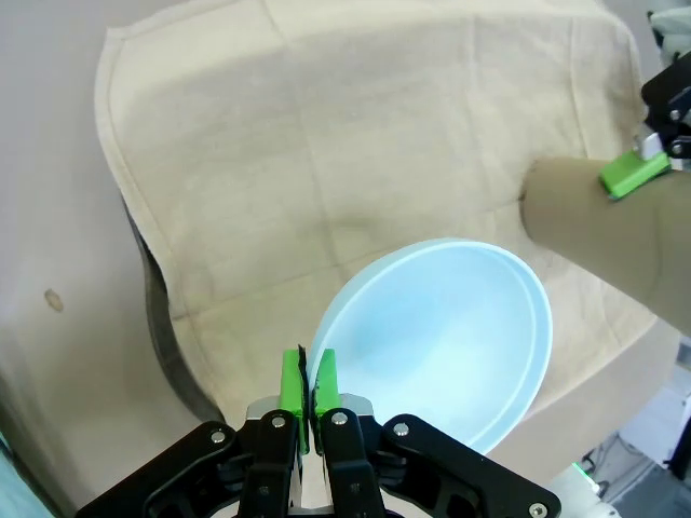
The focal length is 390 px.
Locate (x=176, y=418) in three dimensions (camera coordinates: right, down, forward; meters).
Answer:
(-0.108, 0.101, 0.234)

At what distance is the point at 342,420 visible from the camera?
0.351 ft

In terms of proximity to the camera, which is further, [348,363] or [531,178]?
[531,178]

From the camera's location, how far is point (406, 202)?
235 millimetres

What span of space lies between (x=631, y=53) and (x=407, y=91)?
0.740 feet

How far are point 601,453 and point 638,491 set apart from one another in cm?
95.9

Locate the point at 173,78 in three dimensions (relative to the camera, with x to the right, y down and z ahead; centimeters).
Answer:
(-8.8, -10.1, 18.1)

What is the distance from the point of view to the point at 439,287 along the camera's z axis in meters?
0.16

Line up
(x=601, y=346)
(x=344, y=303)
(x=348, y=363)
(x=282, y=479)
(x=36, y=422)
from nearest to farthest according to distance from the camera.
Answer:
1. (x=282, y=479)
2. (x=344, y=303)
3. (x=348, y=363)
4. (x=36, y=422)
5. (x=601, y=346)

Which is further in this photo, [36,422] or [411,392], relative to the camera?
[36,422]

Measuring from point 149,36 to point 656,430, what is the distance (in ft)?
7.53

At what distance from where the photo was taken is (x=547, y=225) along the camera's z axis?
0.745 feet

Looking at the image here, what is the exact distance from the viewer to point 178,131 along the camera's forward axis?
0.19m

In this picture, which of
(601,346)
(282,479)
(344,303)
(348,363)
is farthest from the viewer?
(601,346)

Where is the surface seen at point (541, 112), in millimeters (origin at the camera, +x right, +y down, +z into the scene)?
(147, -111, 242)

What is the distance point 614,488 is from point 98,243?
3112mm

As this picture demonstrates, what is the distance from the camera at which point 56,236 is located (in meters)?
0.19

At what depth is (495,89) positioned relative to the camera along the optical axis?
0.754 ft

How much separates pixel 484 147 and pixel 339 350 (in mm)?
168

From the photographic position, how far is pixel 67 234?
0.20 metres

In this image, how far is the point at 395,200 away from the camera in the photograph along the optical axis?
23.3cm

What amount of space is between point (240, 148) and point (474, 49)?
0.16m

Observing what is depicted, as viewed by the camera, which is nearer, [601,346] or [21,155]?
[21,155]
